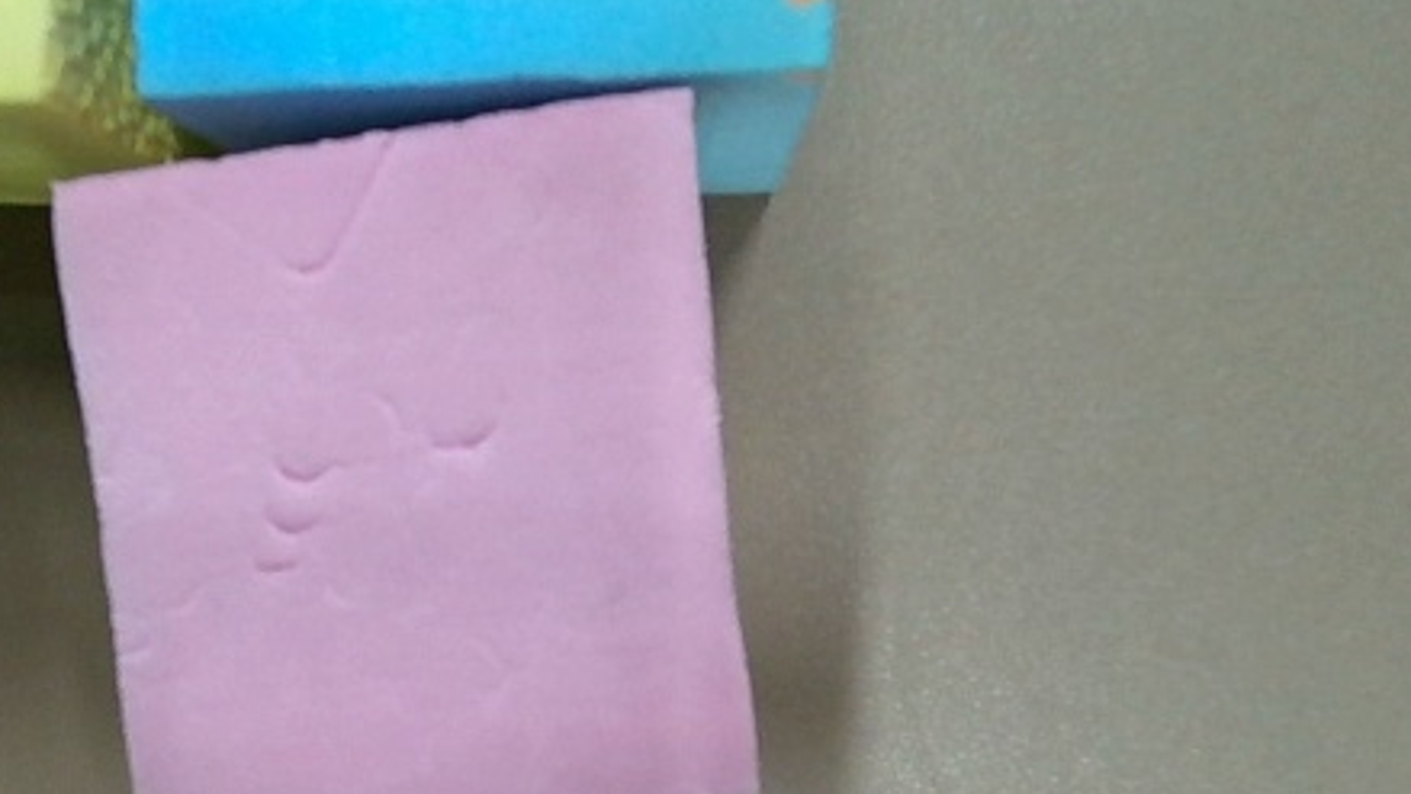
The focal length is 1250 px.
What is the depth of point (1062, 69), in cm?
15.8
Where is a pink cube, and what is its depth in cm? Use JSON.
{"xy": [400, 380], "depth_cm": 11.0}
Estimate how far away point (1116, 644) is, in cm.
16.5
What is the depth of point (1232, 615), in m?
0.163
